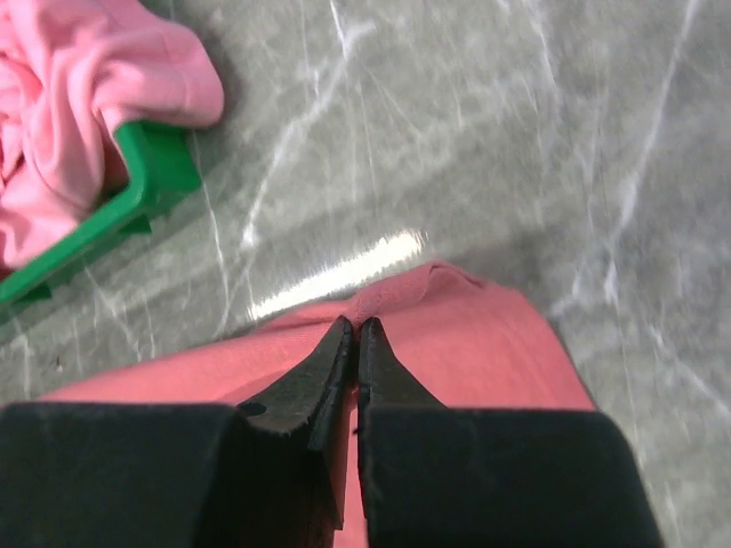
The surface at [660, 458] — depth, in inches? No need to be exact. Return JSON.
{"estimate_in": 9}

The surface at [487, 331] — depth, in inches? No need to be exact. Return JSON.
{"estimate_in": 10}

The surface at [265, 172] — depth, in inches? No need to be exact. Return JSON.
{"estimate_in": 11}

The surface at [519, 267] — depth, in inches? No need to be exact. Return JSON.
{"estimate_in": 9}

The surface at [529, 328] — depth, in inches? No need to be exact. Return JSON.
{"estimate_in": 9}

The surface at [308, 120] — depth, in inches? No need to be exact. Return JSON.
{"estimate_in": 11}

